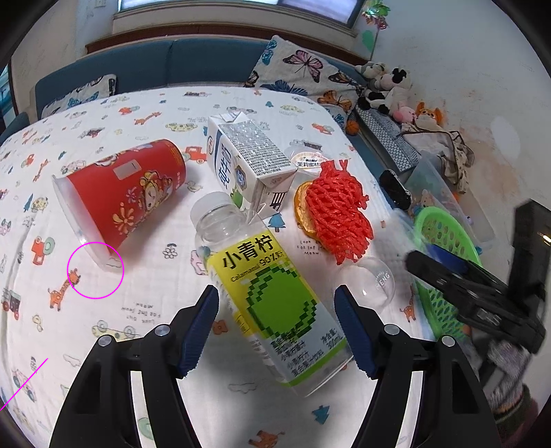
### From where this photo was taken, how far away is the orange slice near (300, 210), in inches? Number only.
8.0

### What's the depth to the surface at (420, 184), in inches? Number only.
26.6

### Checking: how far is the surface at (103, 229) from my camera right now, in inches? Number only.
4.3

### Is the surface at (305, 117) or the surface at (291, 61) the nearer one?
surface at (305, 117)

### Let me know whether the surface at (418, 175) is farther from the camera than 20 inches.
Yes

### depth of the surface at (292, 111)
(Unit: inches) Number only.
14.6

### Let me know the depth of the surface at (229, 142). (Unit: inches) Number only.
6.7

